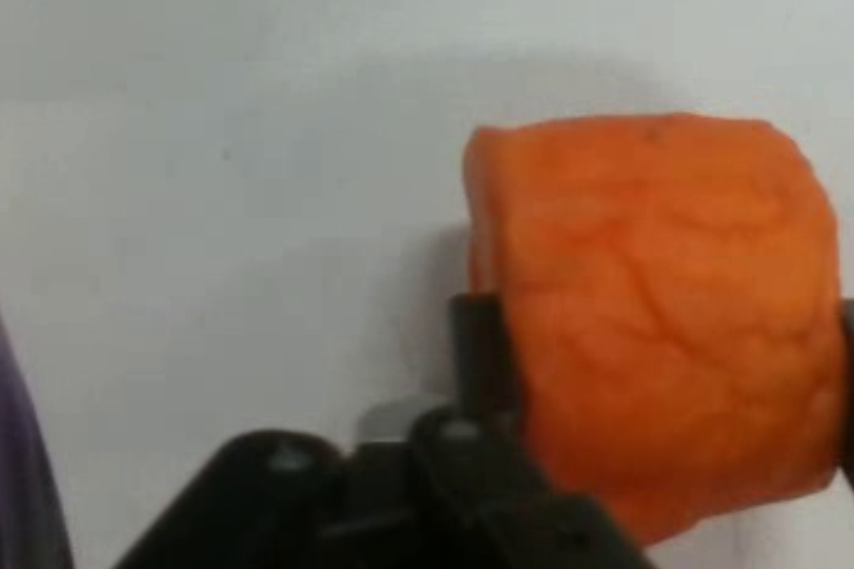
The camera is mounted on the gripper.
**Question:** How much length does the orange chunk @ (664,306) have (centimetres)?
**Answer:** 5.4 cm.

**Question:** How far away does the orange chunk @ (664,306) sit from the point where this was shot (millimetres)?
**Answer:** 168 mm.

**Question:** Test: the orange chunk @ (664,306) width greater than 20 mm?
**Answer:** Yes.

